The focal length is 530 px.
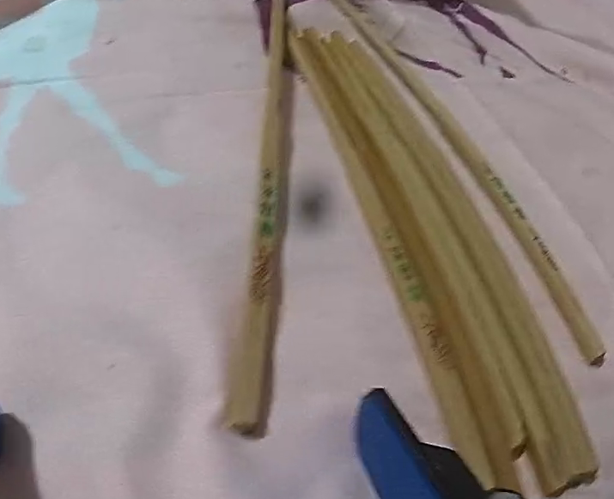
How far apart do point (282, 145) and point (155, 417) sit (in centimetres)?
10.6

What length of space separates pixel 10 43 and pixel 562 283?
0.822 feet

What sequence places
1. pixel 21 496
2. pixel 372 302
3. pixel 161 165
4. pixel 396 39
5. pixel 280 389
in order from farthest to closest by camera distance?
pixel 396 39 → pixel 161 165 → pixel 372 302 → pixel 280 389 → pixel 21 496

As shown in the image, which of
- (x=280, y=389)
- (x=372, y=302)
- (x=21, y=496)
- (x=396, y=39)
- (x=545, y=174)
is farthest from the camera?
(x=396, y=39)

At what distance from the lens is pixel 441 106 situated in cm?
21.9

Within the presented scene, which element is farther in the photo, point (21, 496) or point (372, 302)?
point (372, 302)

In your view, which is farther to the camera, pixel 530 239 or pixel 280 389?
pixel 530 239

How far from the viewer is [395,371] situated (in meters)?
0.14

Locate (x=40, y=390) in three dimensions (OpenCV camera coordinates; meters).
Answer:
(-0.063, 0.034, 0.112)

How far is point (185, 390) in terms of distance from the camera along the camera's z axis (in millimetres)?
120

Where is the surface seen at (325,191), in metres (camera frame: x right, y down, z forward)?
(0.006, -0.019, 0.174)

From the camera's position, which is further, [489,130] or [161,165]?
[489,130]

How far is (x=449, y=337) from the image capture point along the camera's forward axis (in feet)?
0.47

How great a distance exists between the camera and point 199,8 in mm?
242

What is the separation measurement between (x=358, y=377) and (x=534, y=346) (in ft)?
0.19

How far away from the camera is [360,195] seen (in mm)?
173

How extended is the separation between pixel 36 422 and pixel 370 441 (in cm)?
7.7

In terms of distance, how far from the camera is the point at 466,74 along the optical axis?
0.24m

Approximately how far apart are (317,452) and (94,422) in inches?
2.07

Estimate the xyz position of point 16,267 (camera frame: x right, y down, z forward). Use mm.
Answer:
(-81, 5, 132)

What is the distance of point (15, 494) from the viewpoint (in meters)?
0.09

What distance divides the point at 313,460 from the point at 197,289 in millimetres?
55

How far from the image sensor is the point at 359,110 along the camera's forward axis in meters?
0.20
